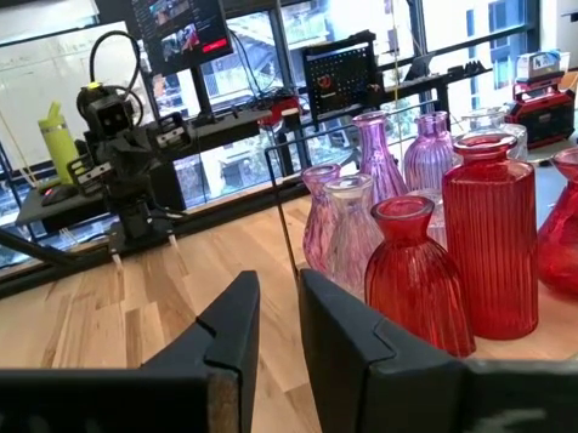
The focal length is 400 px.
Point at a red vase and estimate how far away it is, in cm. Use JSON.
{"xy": [491, 183], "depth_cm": 23.5}
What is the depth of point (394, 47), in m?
3.21
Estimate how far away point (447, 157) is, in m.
0.38
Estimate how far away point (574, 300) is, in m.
0.28
